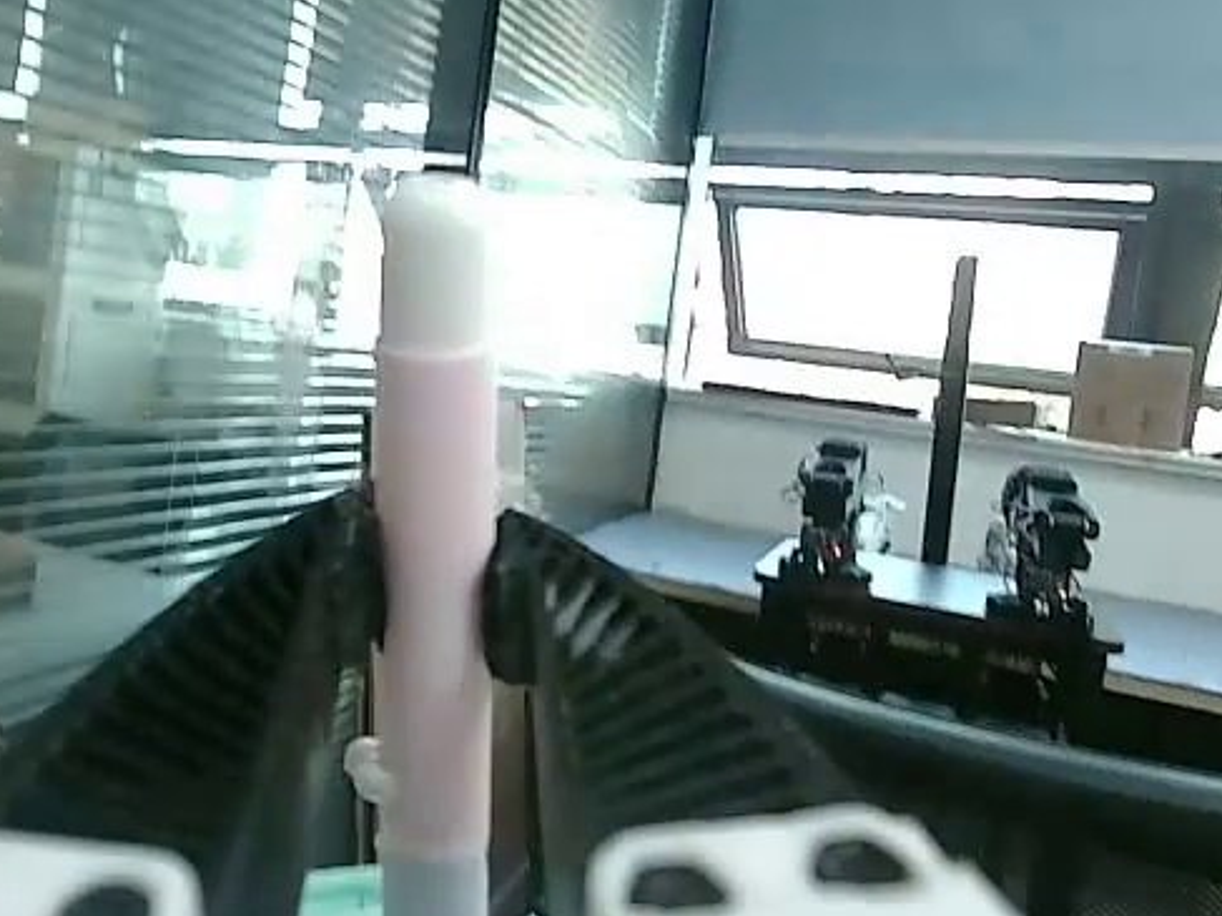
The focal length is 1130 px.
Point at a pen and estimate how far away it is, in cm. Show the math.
Position in the image: (432, 370)
Edges: (382, 559), (488, 559)
Size in the image = 488 - 382 = 106 px
Physical size ≈ 1.2 cm
Distance from the camera = focal length * physical size / size in the image = 1130 * 1.2 / 106 = 12.8 cm
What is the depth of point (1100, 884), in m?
0.543
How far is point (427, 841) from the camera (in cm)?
13.5
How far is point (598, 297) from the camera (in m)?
1.771
